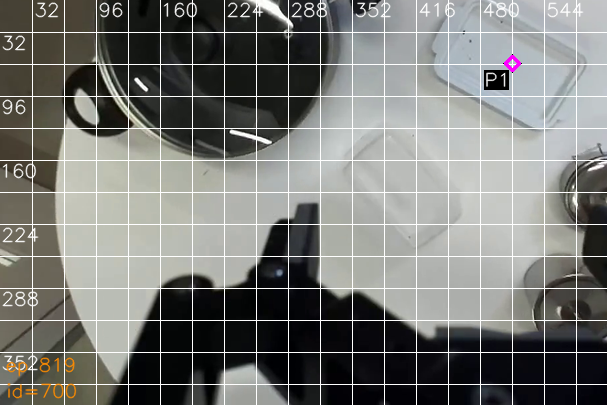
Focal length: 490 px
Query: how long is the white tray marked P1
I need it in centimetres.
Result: Approximately 17.1cm.
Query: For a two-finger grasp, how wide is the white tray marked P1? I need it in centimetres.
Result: Maybe 10.5cm.
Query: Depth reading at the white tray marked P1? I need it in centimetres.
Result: About 57.5cm.
